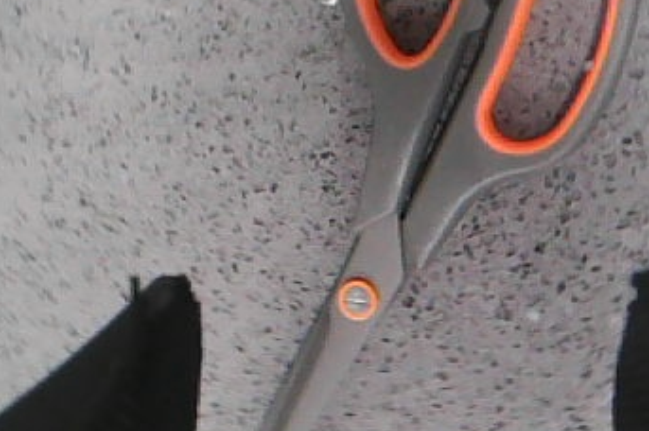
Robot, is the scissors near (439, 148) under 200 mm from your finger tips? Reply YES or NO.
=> YES
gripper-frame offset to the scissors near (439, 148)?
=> right by 9 mm, then down by 26 mm, then forward by 118 mm
